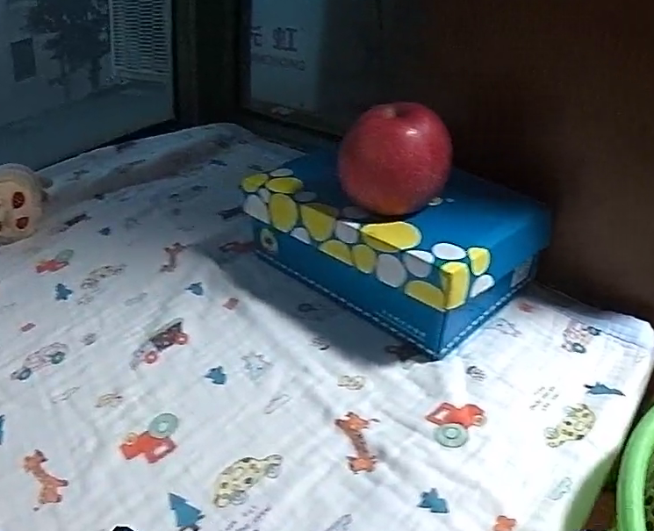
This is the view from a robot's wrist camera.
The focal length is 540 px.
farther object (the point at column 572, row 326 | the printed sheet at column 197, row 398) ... The point at column 572, row 326
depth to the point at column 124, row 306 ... 45.3 cm
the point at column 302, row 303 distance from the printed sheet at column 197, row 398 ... 13.0 cm
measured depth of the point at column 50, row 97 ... 67.4 cm
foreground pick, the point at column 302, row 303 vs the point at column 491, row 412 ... The point at column 491, row 412
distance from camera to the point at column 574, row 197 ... 43.6 cm
